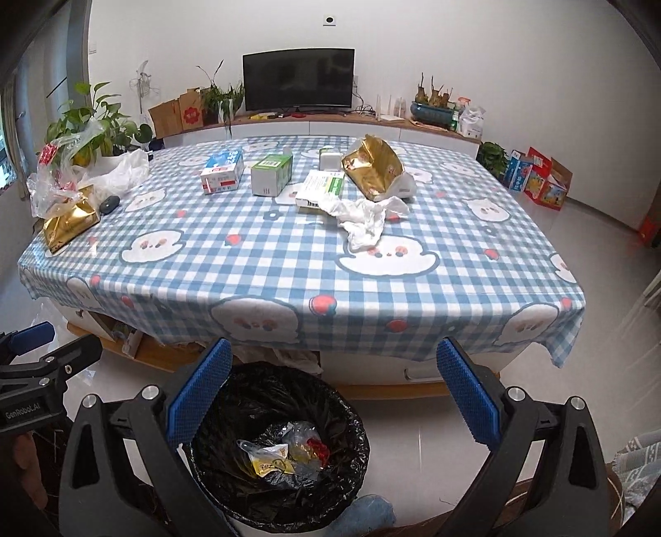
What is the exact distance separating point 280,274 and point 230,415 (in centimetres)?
32.7

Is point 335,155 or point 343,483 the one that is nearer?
point 343,483

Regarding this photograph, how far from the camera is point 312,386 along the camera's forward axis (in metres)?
0.39

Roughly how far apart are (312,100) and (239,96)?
50.5 centimetres

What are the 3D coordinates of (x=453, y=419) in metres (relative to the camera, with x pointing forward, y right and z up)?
(0.552, 0.316, -0.407)

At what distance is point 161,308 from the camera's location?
260mm

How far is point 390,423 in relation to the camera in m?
0.56

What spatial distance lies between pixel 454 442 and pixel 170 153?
3.894 ft

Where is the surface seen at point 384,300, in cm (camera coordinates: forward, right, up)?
(25.4, 4.8, -3.2)

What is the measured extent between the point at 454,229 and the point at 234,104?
167.3cm

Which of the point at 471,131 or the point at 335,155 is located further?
the point at 471,131

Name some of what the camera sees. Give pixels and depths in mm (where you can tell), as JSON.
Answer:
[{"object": "dark television", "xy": [298, 79], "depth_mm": 1298}, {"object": "blue planter", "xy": [432, 112], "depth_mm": 1352}, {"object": "pale floor", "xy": [599, 331]}, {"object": "worktop", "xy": [289, 264], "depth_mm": 286}, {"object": "long low cabinet", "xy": [331, 124], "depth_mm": 1395}]

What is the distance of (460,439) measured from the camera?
1.663 feet

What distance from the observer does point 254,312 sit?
9.84 inches

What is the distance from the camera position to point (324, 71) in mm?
1258

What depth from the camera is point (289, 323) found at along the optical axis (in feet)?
0.85

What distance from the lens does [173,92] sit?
4.325 ft

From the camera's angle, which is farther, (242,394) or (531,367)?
(531,367)
